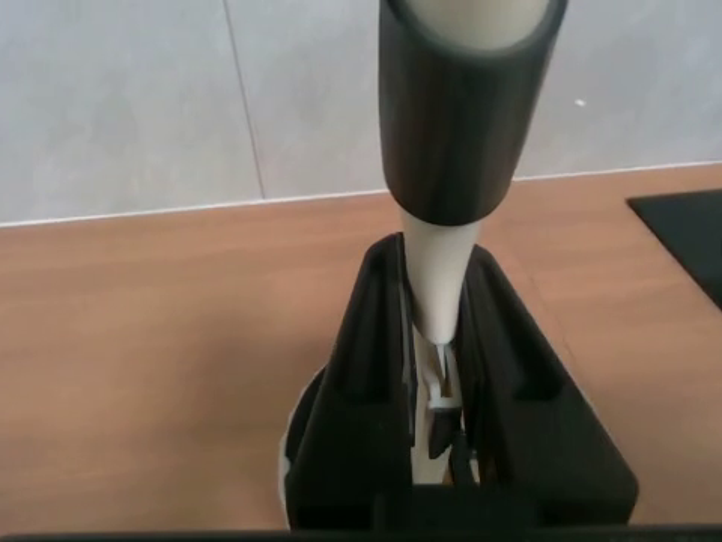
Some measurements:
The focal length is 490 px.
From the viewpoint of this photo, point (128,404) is forty-five centimetres away.
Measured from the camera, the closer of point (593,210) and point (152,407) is point (152,407).
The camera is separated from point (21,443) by forty-two centimetres.
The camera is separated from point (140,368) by forty-eight centimetres.
